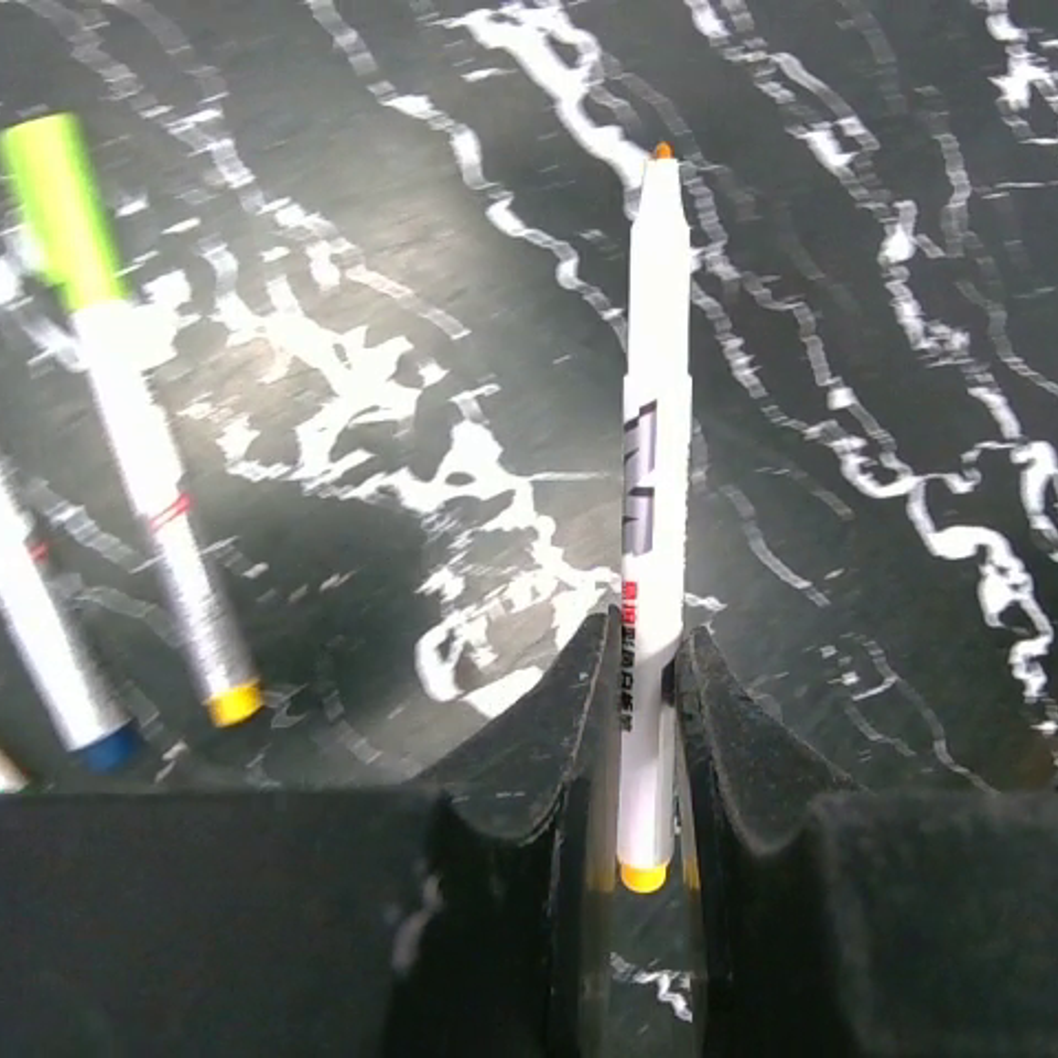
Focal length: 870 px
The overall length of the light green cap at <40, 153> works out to four centimetres.
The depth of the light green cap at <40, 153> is eighteen centimetres.
